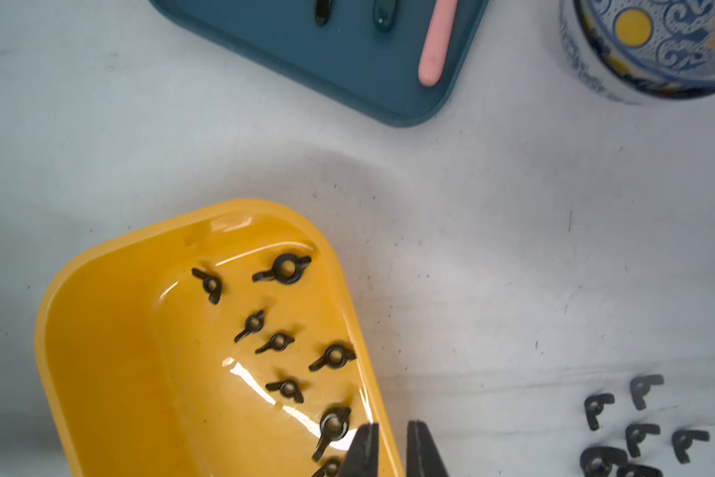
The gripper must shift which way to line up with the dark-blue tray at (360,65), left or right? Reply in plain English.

From the hand's current position, the dark-blue tray at (360,65) is to the left.

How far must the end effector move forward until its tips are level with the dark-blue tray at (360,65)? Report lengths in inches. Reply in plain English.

The dark-blue tray at (360,65) lies ahead of the gripper tips, along the gripper axis, by 7 inches.

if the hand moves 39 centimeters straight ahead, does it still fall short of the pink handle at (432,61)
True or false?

false

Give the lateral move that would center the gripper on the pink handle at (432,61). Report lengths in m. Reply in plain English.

Lining my fingers up with the pink handle at (432,61) takes a sideways move of 0.02 meters right.

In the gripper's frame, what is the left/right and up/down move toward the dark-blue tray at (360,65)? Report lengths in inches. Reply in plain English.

The in-plane displacement from the gripper axis to the dark-blue tray at (360,65) amounts to 1 inch left and 4 inches up.

